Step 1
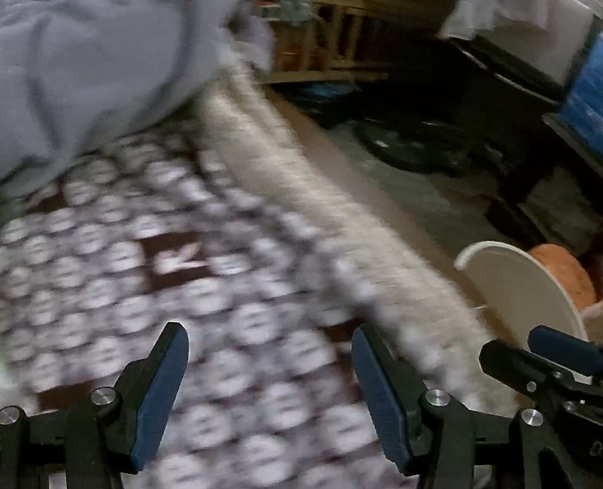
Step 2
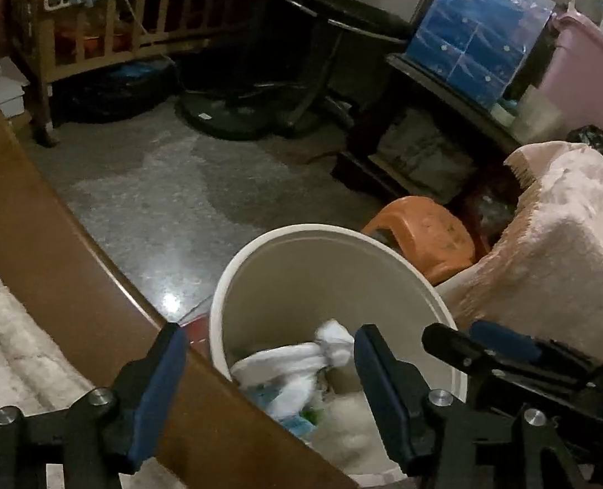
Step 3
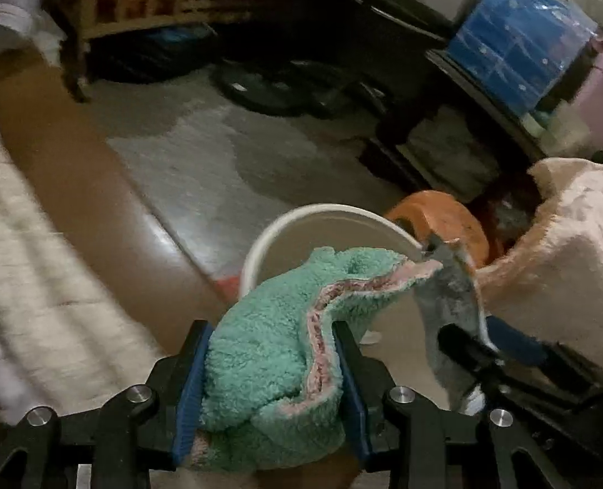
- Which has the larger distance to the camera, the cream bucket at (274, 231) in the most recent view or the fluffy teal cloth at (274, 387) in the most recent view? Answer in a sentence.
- The cream bucket lies farther out.
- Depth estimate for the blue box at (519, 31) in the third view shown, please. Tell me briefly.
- Close to 60.1 centimeters.
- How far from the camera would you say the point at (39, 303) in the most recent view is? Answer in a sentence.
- That's 11.4 centimeters.
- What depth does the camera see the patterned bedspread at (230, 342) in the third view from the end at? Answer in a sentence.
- It's roughly 19.9 centimeters from the lens.
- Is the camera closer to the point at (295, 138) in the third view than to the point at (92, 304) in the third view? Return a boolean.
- False
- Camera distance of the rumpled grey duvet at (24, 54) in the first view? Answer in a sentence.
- It's roughly 19.2 centimeters from the lens.
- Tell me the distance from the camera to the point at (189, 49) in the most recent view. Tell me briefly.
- Roughly 92.8 centimeters from the viewpoint.
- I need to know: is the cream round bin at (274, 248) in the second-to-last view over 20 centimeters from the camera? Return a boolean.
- True
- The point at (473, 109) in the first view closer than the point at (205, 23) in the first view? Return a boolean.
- False
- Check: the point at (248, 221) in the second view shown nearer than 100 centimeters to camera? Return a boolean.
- True
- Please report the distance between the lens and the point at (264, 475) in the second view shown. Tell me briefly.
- Roughly 13.5 centimeters from the viewpoint.
